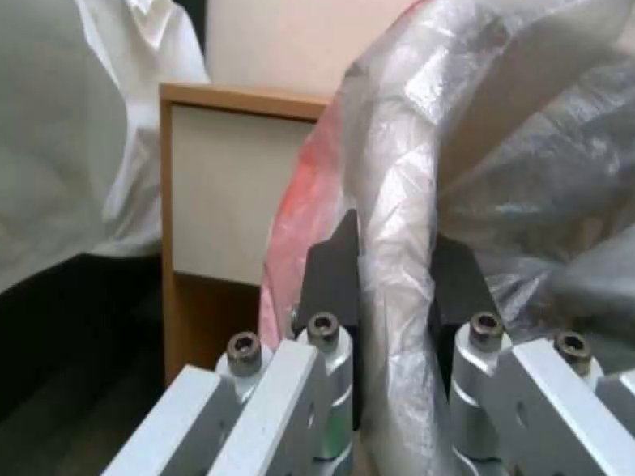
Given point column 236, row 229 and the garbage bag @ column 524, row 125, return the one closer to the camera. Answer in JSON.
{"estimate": "garbage bag @ column 524, row 125"}
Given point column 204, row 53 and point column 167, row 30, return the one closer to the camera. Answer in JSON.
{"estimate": "point column 167, row 30"}
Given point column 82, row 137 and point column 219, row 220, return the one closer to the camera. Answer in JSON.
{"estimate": "point column 82, row 137"}
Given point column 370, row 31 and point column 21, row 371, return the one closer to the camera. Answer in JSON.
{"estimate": "point column 21, row 371"}
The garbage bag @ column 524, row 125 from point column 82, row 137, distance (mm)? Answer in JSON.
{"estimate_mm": 286}
